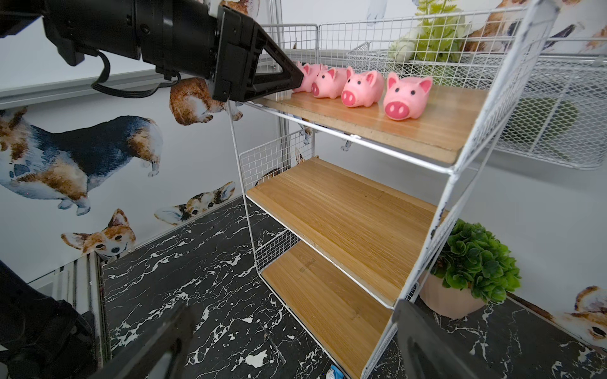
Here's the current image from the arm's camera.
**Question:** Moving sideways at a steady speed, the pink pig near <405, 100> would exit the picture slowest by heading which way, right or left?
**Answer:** left

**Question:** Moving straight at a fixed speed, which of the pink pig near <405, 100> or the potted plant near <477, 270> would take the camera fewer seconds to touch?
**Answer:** the pink pig

